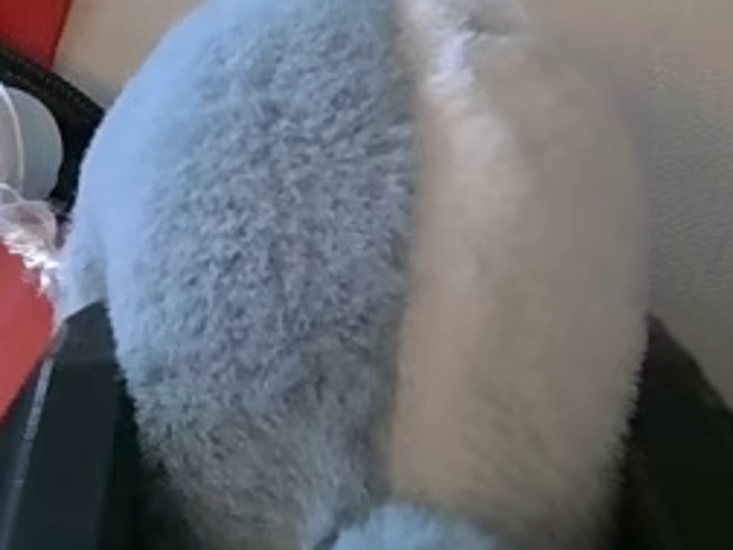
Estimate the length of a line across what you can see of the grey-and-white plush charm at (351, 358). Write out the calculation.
Real size ≈ 4.5 cm
Endpoints: (113, 319), (632, 406)
Apparent size = sqrt((632 - 113)^2 + (406 - 319)^2) = 526 px
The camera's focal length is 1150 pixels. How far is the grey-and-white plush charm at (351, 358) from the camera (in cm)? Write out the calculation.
Distance from the camera = focal length * real size / apparent size = 1150 * 4.5 / 526 = 9.8 cm
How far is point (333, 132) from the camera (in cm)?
9.6
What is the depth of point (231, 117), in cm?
10.1
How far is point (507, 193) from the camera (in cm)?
9.0
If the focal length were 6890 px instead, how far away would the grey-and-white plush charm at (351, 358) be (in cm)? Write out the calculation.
Distance from the camera = focal length * real size / apparent size = 6890 * 4.5 / 526 = 58.9 cm
